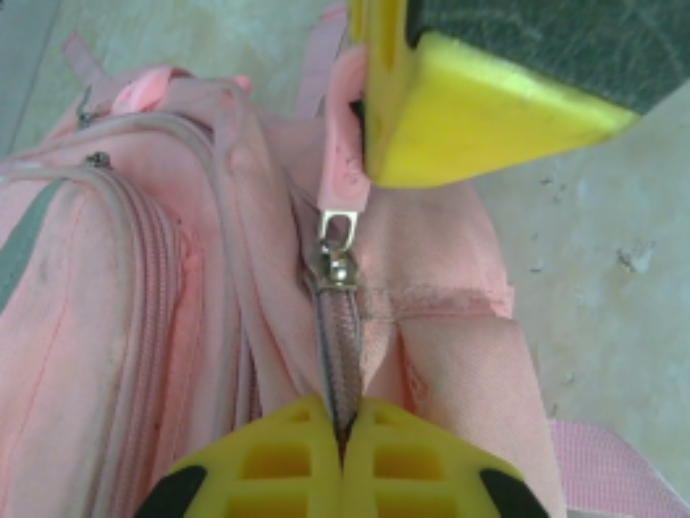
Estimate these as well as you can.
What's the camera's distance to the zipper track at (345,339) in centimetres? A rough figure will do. Approximately 8 cm.
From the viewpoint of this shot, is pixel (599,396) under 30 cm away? Yes
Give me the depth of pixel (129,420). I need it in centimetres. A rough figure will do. Somewhere near 10 cm.
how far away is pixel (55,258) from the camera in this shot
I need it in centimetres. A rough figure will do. Roughly 12 cm from the viewpoint.
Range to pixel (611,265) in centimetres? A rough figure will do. Around 20 cm.
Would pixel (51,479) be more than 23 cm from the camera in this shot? No
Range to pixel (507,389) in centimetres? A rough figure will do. It's 9 cm away.
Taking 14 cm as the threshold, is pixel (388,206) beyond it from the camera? No
